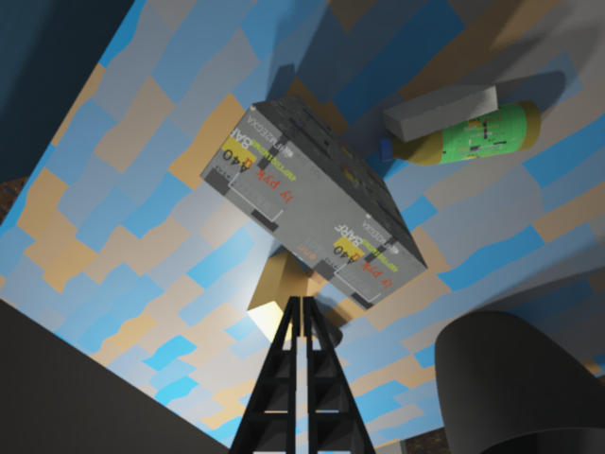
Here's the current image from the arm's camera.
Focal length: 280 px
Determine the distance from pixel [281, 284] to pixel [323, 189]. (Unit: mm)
253 mm.

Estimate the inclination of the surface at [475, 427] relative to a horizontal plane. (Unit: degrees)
89 deg.

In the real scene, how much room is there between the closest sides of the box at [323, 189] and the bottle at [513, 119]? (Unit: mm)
17 mm.

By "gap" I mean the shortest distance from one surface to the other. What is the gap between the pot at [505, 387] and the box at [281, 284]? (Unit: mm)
254 mm.

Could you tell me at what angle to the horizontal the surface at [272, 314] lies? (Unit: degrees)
0 deg.

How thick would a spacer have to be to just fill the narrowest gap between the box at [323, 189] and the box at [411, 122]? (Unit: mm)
52 mm.

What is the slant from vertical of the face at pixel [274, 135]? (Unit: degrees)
90 deg.

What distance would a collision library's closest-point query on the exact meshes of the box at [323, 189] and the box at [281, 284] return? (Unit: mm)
133 mm.

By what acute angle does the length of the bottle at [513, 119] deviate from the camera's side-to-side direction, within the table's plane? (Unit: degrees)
11 deg.

